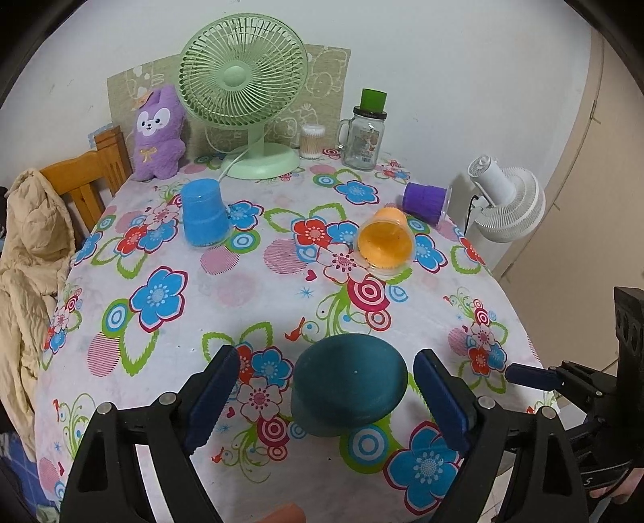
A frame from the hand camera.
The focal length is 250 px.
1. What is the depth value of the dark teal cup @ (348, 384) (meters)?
0.113
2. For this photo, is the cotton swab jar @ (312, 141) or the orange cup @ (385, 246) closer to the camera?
orange cup
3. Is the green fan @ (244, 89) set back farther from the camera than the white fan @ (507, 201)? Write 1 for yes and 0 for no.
0
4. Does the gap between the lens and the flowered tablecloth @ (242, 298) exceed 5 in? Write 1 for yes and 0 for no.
1
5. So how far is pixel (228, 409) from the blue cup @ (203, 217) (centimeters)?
22.5
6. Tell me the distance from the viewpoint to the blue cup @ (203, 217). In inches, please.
11.0
